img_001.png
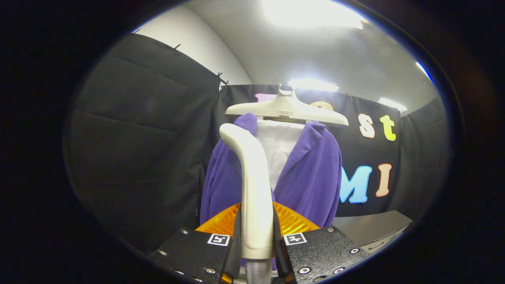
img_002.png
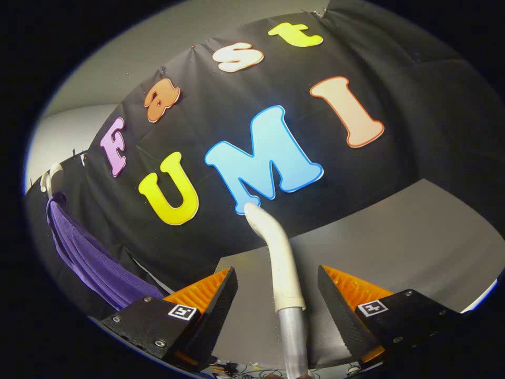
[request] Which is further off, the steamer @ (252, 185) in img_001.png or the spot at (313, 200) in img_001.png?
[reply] The spot at (313, 200) in img_001.png.
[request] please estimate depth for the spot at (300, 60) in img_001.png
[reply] About 201.8 centimetres.
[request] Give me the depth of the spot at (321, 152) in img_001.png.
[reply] About 27.8 centimetres.
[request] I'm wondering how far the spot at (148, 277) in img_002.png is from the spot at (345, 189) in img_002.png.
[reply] About 108.5 centimetres.
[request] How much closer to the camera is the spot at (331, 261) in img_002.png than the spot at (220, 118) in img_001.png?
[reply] 72.9 centimetres.
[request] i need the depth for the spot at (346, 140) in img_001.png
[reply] About 76.2 centimetres.
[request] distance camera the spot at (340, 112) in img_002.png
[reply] About 47.3 centimetres.
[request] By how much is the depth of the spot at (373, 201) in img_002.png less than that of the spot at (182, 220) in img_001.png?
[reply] 15.2 centimetres.
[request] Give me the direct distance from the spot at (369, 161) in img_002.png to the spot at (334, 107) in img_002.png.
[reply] About 24.7 centimetres.
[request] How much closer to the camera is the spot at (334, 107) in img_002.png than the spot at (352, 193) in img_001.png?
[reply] 16.1 centimetres.
